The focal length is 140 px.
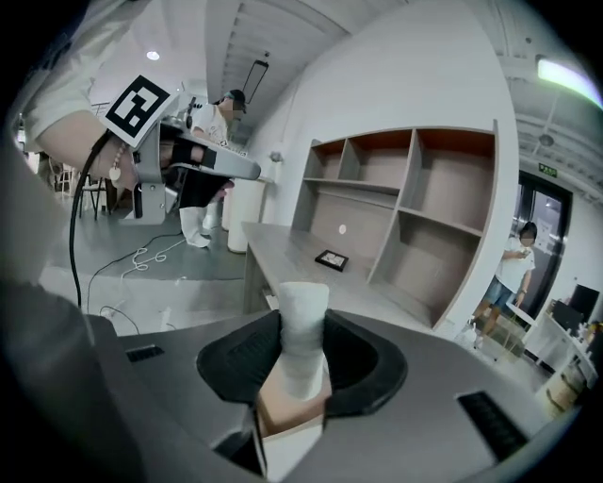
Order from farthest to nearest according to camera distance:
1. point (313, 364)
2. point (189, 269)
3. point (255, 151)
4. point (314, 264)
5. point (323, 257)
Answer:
point (255, 151), point (189, 269), point (323, 257), point (314, 264), point (313, 364)

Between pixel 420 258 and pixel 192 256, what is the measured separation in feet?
4.83

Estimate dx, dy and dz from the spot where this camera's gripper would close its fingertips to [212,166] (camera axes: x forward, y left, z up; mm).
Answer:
(22, 92, 133)

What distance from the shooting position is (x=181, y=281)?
72.6cm

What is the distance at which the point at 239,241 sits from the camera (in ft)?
4.21

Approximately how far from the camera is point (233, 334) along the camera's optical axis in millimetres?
65

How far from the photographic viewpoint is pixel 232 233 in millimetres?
1279

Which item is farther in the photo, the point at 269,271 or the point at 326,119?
the point at 326,119

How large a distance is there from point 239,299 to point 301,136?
60.23 inches

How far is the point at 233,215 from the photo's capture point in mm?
1263

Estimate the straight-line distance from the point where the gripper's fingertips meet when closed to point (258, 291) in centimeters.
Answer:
96.3

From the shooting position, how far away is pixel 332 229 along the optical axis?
0.81m

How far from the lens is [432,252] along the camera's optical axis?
38.4 centimetres

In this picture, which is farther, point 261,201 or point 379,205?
point 261,201

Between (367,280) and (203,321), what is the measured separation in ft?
3.56

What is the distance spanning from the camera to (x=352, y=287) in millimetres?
417

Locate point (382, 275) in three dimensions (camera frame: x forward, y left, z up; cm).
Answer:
(50.6, -30.6, -14.2)

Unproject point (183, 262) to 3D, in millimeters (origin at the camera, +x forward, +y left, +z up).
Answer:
(885, 921, -175)

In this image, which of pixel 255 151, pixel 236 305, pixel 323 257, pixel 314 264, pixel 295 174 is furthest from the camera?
pixel 255 151

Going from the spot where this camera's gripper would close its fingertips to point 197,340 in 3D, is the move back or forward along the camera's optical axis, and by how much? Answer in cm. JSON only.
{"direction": "back", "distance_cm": 5.5}

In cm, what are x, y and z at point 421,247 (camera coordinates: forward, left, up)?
(41.8, -41.6, -2.8)

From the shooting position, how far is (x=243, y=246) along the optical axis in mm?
1302

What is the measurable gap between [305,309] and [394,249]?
51.5 centimetres

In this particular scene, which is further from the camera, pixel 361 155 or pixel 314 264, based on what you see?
pixel 361 155

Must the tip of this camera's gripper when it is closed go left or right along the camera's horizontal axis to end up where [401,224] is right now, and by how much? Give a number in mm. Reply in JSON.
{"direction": "right", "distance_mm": 356}

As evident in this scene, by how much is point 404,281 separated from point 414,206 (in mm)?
285

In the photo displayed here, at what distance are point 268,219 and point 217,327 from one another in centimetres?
167.8
